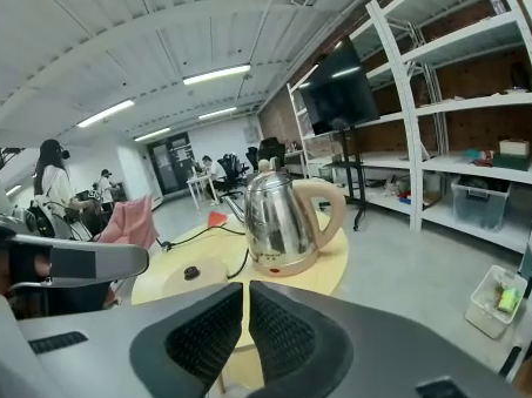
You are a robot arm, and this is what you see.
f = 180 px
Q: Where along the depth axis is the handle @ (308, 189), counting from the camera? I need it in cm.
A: 31.4cm or so.
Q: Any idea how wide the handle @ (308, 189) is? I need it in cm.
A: Around 7.6cm, I'd say.
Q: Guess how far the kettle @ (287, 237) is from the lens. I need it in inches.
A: Looks like 12.4in.
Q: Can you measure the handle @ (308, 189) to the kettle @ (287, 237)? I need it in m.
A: Straight line: 0.096m.
